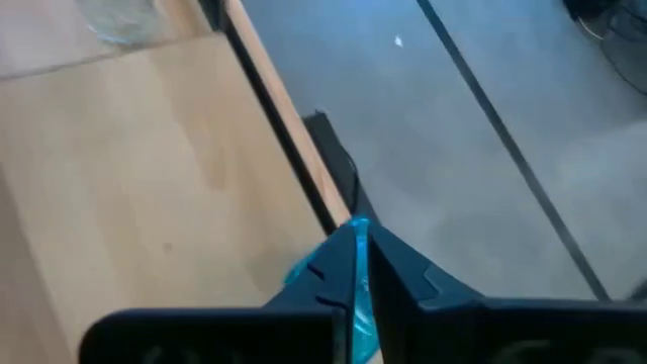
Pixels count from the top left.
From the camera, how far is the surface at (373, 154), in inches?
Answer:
around 53.7 in
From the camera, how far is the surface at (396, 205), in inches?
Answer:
around 52.2 in
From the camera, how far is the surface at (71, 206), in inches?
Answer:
around 9.5 in
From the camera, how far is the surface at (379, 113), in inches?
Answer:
around 56.3 in
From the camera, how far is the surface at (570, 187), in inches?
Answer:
around 64.0 in
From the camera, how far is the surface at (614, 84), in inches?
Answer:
around 77.5 in
